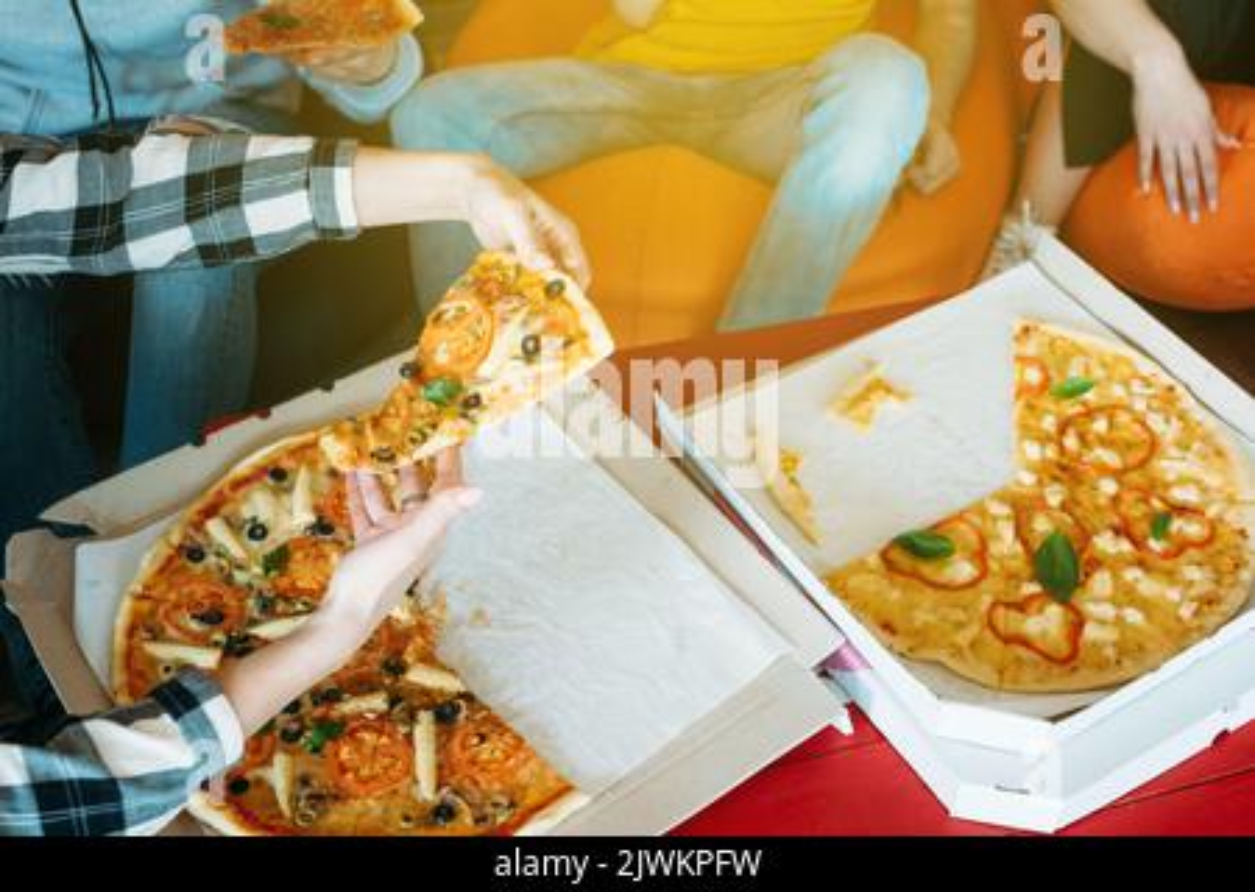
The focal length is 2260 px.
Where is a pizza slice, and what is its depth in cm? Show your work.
Pixel: (478, 363)
Opposite edges: (336, 466), (578, 291)
Apparent span = sqrt((578 - 336)**2 + (466 - 291)**2) = 299 px
True span ~ 17.3 cm
Depth = focal length * true span / apparent span = 2260 * 17.3 / 299 = 130.8 cm
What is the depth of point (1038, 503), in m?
1.354
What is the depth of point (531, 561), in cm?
131.9
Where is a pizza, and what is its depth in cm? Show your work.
Pixel: (355, 712)
Opposite edges: (177, 522), (478, 829)
Apparent span = sqrt((478 - 177)**2 + (829 - 522)**2) = 430 px
True span ~ 24.0 cm
Depth = focal length * true span / apparent span = 2260 * 24.0 / 430 = 126.1 cm
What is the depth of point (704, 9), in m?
1.379
